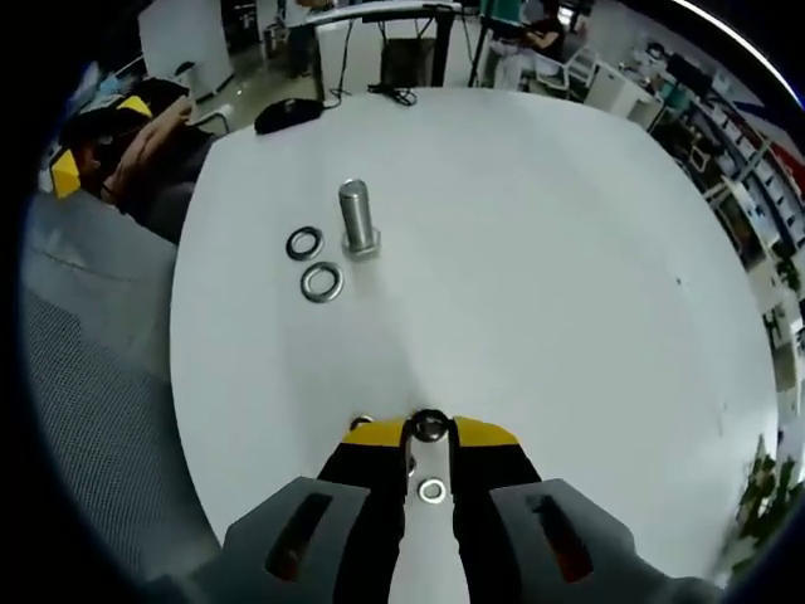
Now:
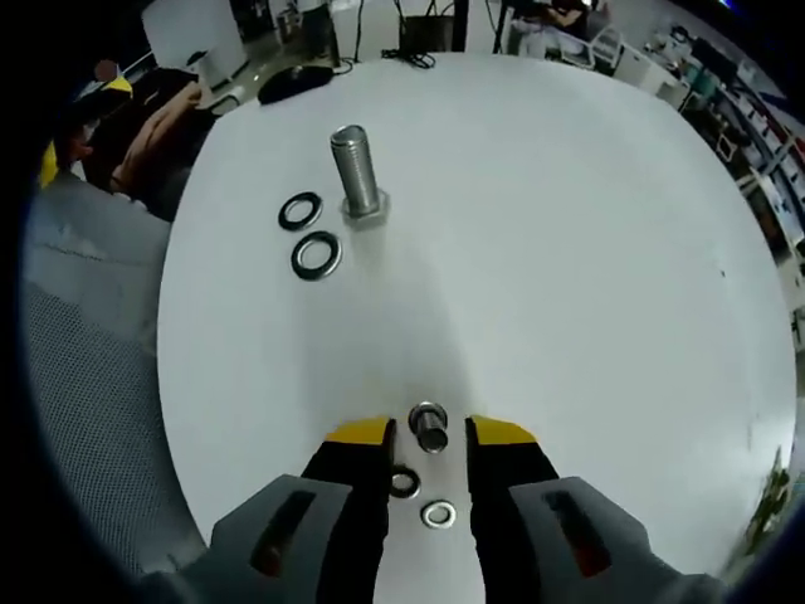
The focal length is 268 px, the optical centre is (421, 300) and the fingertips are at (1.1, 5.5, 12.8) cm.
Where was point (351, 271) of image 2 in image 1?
[352, 296]
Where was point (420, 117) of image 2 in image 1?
[404, 158]
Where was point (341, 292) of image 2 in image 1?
[343, 314]
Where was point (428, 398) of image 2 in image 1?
[424, 404]
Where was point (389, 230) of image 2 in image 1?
[382, 263]
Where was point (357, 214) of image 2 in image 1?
[356, 249]
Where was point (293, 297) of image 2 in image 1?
[302, 317]
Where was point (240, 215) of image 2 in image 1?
[247, 242]
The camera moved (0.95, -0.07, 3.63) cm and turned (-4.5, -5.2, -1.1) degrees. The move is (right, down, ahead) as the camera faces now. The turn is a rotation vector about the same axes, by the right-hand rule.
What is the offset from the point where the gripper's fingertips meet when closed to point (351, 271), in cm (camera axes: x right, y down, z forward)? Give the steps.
Match in image 1: (352, 296)
Lens distortion: small
With the camera's turn undone = (352, 296) rotated by (4.5, 5.2, 1.1) degrees = (377, 274)
Parallax in x = 377 − 351 = 26 px
Pixels from centre = 377 − 421 = -44 px
Depth = (focal length × move right − pixels from centre × move ahead) ÷ parallax = (268 × 0.95 − (-44) × 3.63) ÷ 26 = (254.6 − (-159.72)) ÷ 26 = 414.32 ÷ 26 = 15.9 cm
Right of the camera = (x − centre x) × depth ÷ focal length = (351 − 421) × 15.9 ÷ 268 = -4.2 cm
Down from the camera = (y − centre y) × depth ÷ focal length = (271 − 300) × 15.9 ÷ 268 = -1.7 cm
From the fingertips = (right, down, depth) − fingertips = (-4.2, -1.7, 15.9) − (1.1, 5.5, 12.8) = (-5.3, -7.2, 3.1) cm
Would closing now pinch that exact spot? no
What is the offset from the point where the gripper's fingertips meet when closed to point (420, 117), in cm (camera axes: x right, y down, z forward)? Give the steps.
Match in image 1: (404, 158)
Lens distortion: too large to triangulate
Depth ≈ 21.7 cm
Right of the camera ≈ -0.1 cm
Down from the camera ≈ -17.9 cm
From the fingertips = (right, down, depth) − fingertips = (-0.1, -17.9, 21.7) − (1.1, 5.5, 12.8) = (-1.2, -23.4, 8.9) cm
Would closing now pinch that exact spot? no
